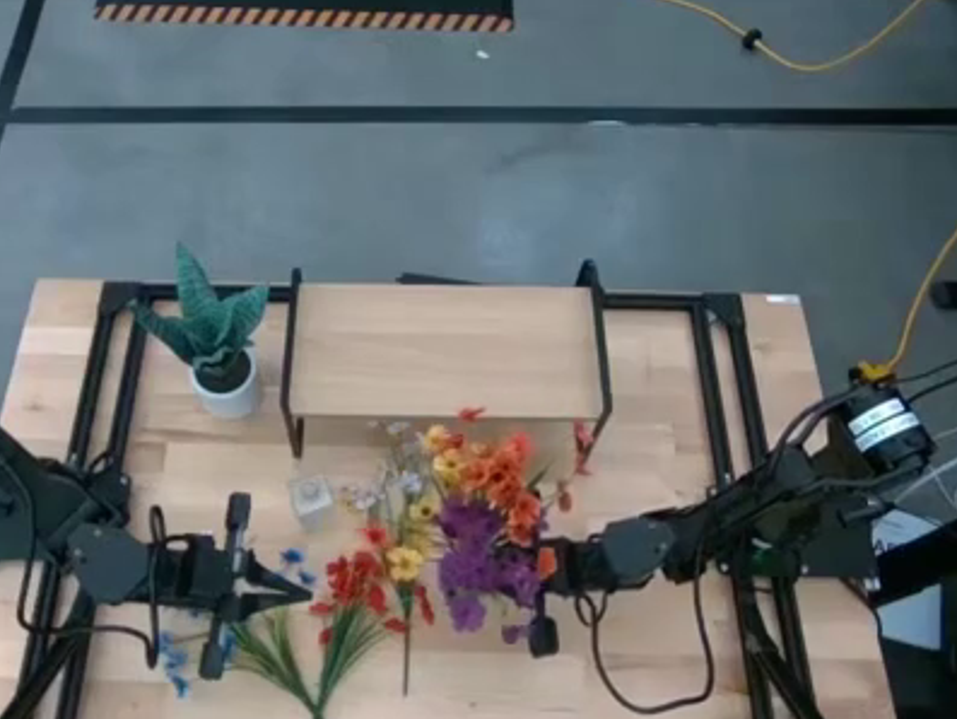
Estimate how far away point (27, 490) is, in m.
0.731
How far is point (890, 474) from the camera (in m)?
0.671
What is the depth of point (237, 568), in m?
0.770
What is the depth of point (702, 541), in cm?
81.3
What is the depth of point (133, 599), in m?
0.742
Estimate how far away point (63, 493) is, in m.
0.740
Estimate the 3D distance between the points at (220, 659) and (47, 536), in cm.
20.3
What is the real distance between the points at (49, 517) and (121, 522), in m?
0.070
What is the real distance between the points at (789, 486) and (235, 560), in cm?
53.6
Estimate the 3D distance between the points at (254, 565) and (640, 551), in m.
0.386
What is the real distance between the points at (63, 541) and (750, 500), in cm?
66.5
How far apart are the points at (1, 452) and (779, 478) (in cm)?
72.9
